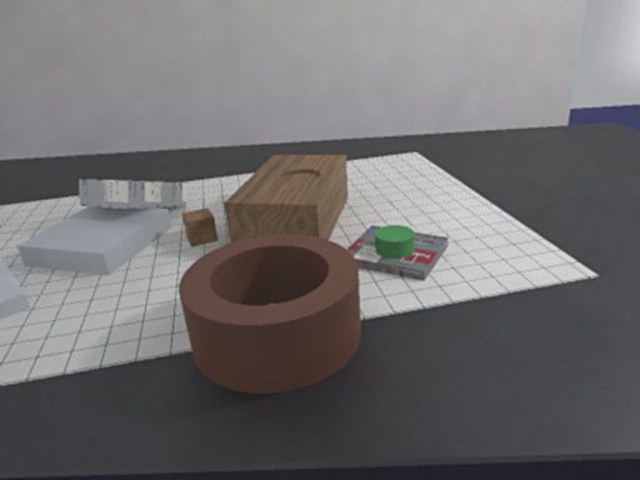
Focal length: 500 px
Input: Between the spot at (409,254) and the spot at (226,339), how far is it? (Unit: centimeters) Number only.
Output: 18.6
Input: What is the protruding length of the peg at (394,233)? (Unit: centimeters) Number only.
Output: 1.6
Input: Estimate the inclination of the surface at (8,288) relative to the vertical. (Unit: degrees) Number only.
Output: 90
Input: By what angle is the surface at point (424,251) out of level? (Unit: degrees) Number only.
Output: 0
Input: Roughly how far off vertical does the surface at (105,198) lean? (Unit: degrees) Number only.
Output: 21
